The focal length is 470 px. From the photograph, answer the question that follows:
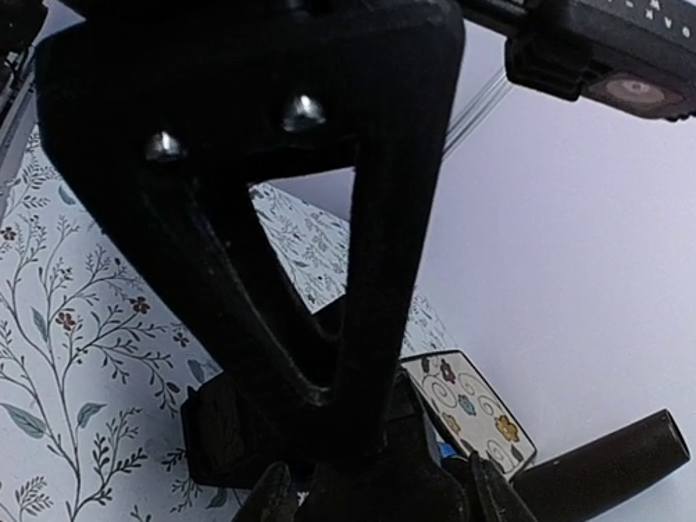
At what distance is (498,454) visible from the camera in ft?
1.89

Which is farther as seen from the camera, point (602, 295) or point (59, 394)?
point (602, 295)

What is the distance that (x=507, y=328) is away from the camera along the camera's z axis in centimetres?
75.1

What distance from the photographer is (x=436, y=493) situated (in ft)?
0.26

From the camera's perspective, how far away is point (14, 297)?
0.931 feet

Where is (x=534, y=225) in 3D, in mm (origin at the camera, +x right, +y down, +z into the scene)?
(318, -59, 767)

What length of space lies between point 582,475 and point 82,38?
0.58 m

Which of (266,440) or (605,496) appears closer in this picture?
(266,440)

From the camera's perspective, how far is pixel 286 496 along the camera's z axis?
0.265 feet

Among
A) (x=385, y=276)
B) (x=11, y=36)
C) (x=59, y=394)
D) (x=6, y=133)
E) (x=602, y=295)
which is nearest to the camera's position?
(x=385, y=276)

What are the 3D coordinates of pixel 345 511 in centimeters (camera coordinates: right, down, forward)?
(-0.1, 4.6, 7.9)

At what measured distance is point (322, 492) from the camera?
83mm

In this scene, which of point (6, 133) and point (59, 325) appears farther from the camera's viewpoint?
point (6, 133)

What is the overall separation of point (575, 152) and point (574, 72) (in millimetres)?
752

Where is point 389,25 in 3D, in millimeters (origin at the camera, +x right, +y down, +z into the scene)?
(5, -29, 54)

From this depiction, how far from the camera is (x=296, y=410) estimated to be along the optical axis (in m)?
0.08

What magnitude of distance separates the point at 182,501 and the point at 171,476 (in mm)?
19

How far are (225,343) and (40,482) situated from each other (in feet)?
0.77

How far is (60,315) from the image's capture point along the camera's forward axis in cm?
30.7

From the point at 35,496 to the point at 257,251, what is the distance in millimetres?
237

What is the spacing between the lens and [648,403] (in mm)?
555

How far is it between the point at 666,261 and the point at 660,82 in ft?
2.13

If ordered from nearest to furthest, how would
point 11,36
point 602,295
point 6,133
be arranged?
1. point 11,36
2. point 6,133
3. point 602,295
